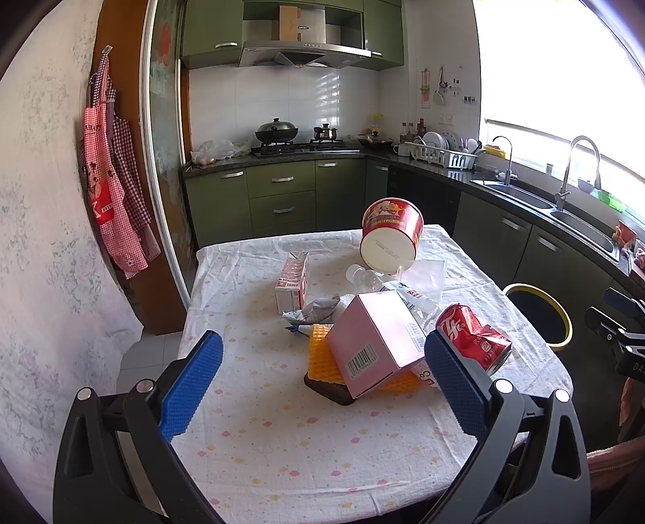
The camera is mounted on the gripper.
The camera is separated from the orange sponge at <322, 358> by 0.248m.
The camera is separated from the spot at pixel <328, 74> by 1.669m.
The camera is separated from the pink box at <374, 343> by 0.196m.
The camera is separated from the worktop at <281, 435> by 0.220m.
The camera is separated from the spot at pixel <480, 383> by 0.065m.
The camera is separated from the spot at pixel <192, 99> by 1.417m.
